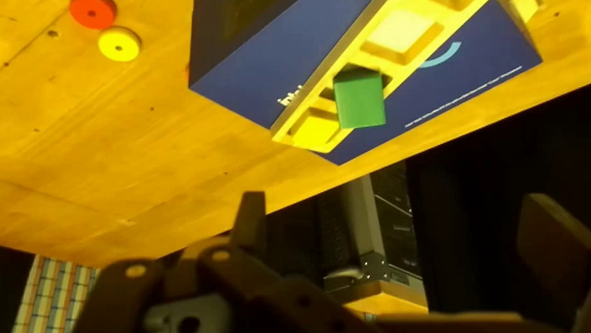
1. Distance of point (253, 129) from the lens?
The depth is 59.8 centimetres.
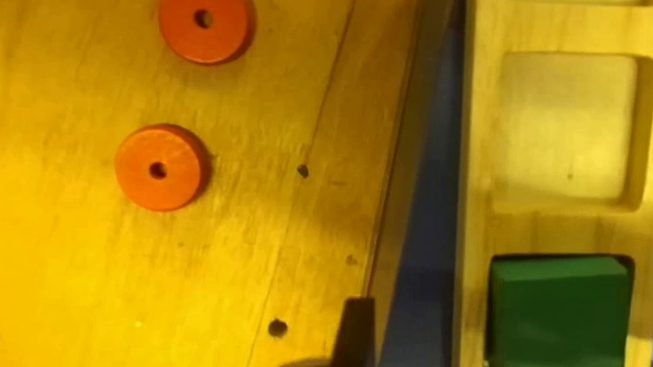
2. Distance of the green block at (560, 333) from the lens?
The depth is 15.8 centimetres.
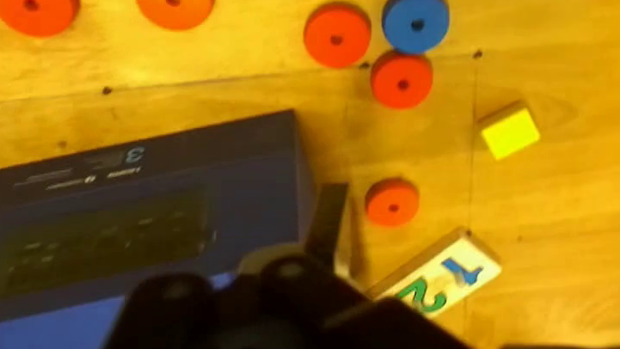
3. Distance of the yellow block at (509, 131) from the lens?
The depth is 38.8 centimetres.
